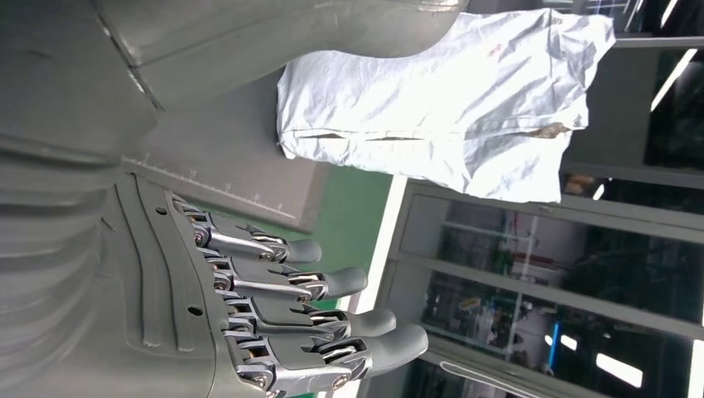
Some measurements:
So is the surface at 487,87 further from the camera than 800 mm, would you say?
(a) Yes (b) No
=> (b)
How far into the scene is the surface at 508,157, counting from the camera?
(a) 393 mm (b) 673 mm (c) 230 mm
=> (a)
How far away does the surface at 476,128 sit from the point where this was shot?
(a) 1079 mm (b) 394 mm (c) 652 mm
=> (b)
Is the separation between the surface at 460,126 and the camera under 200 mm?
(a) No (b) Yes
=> (a)
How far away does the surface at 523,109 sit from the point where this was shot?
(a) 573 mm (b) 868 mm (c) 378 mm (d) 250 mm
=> (c)
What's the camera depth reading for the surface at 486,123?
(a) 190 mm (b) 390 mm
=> (b)
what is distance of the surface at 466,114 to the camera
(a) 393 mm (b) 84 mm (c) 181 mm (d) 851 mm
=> (a)
